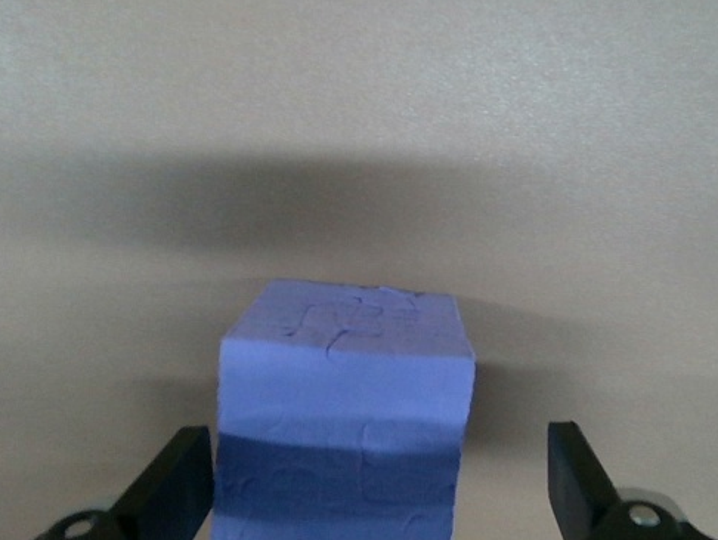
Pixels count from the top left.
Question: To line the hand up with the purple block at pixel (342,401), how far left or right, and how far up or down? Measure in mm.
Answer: Shift it 8 millimetres to the left and 21 millimetres up.

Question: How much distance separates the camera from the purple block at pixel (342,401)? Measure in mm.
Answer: Estimated at 135 millimetres.

